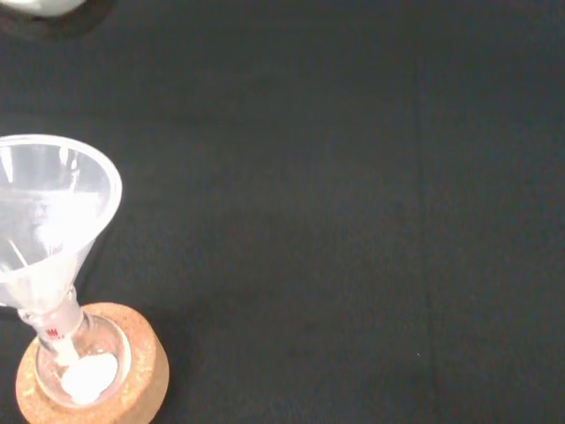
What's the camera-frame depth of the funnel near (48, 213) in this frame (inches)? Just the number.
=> 9.3
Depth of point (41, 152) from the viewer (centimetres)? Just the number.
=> 23.1
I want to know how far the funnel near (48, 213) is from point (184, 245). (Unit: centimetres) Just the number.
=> 15.6
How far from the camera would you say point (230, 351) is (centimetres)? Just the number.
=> 33.2
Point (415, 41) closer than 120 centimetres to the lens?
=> yes
